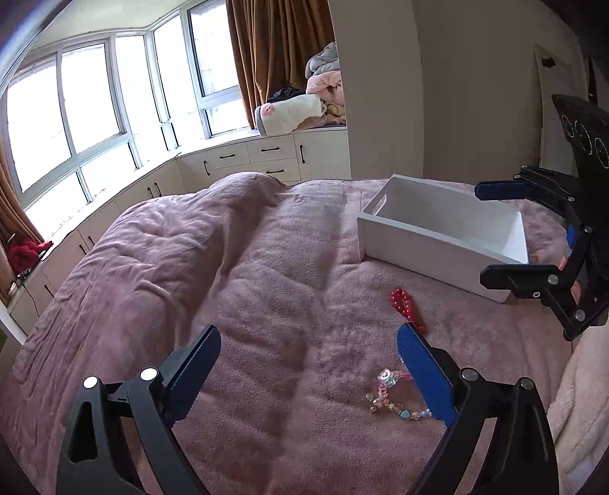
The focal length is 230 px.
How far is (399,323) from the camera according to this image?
315mm

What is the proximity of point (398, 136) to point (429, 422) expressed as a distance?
3.716ft

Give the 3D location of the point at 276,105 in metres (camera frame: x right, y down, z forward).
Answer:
(-0.197, -1.016, 1.255)

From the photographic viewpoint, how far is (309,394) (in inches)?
9.84

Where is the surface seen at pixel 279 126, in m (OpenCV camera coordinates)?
(-0.177, -0.875, 1.316)

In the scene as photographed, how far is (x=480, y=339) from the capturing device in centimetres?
25.6

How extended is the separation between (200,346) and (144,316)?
32.1cm

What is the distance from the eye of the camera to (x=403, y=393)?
0.23m

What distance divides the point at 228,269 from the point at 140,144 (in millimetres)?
2471

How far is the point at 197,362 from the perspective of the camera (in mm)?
84

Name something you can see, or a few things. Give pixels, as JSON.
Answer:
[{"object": "charm bracelet", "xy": [396, 396]}, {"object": "bin", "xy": [437, 228]}, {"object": "red bracelet", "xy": [405, 306]}]

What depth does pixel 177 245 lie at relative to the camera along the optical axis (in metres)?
0.45

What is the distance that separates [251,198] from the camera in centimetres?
58.2

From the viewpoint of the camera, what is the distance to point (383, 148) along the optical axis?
3.308 feet

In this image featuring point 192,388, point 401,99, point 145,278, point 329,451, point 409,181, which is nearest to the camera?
point 192,388

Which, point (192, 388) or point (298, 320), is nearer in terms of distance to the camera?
point (192, 388)

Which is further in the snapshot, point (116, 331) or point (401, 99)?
point (401, 99)

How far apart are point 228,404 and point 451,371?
25.5 centimetres
